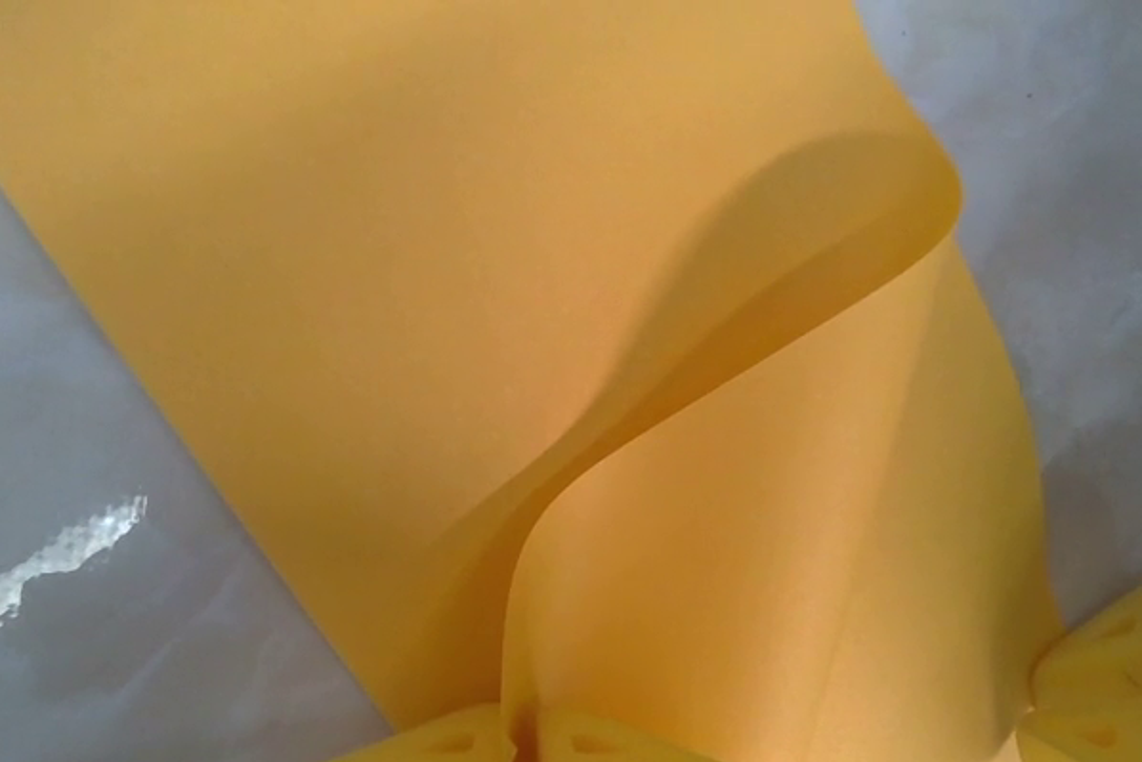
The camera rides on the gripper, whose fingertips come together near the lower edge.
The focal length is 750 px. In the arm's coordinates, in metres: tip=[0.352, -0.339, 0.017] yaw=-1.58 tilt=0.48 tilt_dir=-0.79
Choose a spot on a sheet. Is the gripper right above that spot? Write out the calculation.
Sheet: pixel (493, 287)
Where the gripper would land: (522, 735)
Gap right in the picture ≈ -0.005 m
Gap up in the picture ≈ 0.055 m
Picture right, in the arm's axes = (cos(yaw), sin(yaw)) = (cos(-1.58), sin(-1.58)) = (-0.009, -1.000)
Picture up, in the arm's axes = (-sin(yaw), cos(yaw)) = (1.000, -0.009)
Move = gap right * picture right + gap up * picture up = -0.005 * (-0.009, -1.000) + 0.055 * (1.000, -0.009) = (0.055, 0.005) m
New position = tip + move = (0.352, -0.339) + (0.055, 0.005) = (0.407, -0.334) m
Distance to move = sqrt(0.055^2 + 0.005^2) = 0.055 m
Lined up (within 0.02 m)? 0.055 >= 0.02, so no
